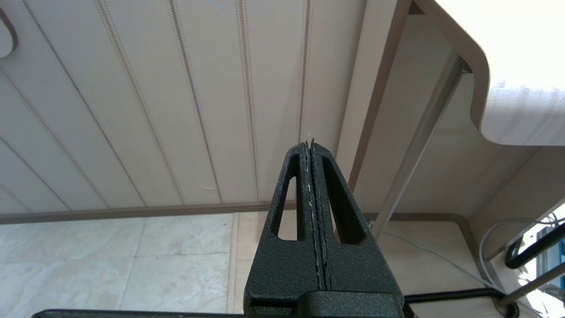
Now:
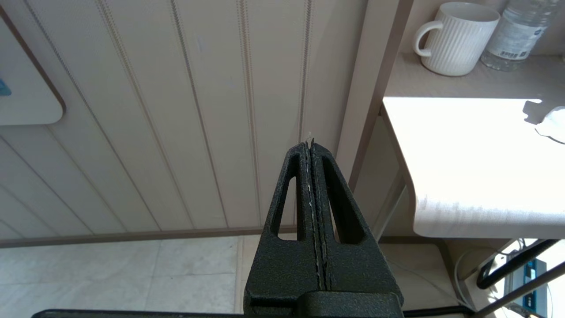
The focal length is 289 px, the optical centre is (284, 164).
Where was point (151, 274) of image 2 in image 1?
[133, 254]
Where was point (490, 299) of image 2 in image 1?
[520, 281]
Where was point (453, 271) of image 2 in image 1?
[477, 250]
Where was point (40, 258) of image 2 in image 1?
[9, 237]
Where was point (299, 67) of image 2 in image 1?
out of view
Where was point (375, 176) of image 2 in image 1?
[391, 133]
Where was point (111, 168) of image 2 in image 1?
[83, 124]
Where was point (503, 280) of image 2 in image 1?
[534, 260]
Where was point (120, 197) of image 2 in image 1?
[96, 163]
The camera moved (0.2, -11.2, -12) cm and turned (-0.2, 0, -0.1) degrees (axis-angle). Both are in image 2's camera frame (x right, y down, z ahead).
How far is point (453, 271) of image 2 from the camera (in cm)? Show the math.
Match in image 1: (477, 250)
Lens distortion: small
Corrected for the turn = (477, 250) rotated by (0.2, 0, 0.1) degrees = (477, 249)
Parallax in x = 477 - 453 = 24 px
Pixels from centre = 477 - 284 = 193 px
Depth = (focal length · move right - pixels from centre · move ahead) / parallax = (289 · 0.2 - 193 · (-12)) / 24 = (57.8 - (-2316)) / 24 = 2373.8 / 24 = 98.9 cm
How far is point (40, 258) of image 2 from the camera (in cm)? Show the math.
Match in image 1: (9, 237)
Lens distortion: small
Corrected for the turn = (9, 237) rotated by (0.2, 0, 0.1) degrees = (9, 235)
Parallax in x = 9 - 40 = -31 px
Pixels from centre = 9 - 284 = -275 px
Depth = (focal length · move right - pixels from centre · move ahead) / parallax = (289 · 0.2 - (-275) · (-12)) / (-31) = (57.8 - 3300) / (-31) = -3242.2 / (-31) = 104.6 cm
